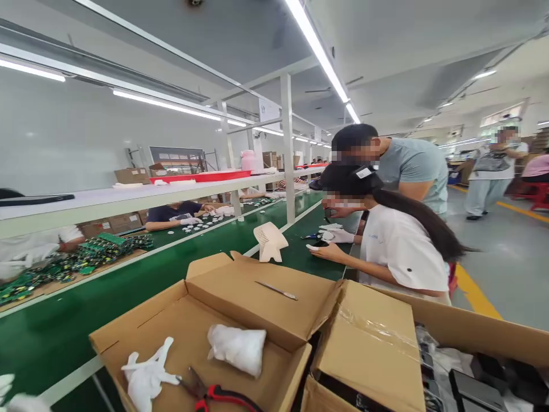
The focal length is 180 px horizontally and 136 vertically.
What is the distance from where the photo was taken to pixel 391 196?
26.40 inches

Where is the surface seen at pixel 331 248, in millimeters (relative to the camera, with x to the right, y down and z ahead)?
(215, 225, 783)

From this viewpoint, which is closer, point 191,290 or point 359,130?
point 191,290

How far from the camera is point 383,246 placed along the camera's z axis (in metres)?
0.698

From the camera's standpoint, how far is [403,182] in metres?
1.027

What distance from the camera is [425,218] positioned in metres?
0.633

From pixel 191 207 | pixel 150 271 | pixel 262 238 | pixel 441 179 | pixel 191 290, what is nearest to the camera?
pixel 191 290

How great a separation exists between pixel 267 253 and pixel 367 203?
0.454 meters

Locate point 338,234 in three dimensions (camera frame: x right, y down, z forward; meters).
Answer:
(0.296, 0.183, 0.957)

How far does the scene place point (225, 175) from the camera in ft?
2.291

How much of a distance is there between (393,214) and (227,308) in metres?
0.599

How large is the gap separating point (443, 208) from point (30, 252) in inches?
78.31

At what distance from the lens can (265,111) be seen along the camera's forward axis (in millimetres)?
1220

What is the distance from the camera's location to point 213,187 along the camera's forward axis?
2.039 ft

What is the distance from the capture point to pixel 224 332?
1.263 ft

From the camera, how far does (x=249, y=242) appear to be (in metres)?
1.460

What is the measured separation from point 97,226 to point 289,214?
135.99 inches

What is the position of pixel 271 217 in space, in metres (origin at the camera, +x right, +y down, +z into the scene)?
(-0.163, 0.587, 6.898)

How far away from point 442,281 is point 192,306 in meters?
0.738

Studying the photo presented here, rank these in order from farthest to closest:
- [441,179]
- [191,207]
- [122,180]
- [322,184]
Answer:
[122,180] > [191,207] > [441,179] > [322,184]

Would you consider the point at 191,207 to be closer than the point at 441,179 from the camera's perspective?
No

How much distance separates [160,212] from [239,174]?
937 mm

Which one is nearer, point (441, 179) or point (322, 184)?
point (322, 184)
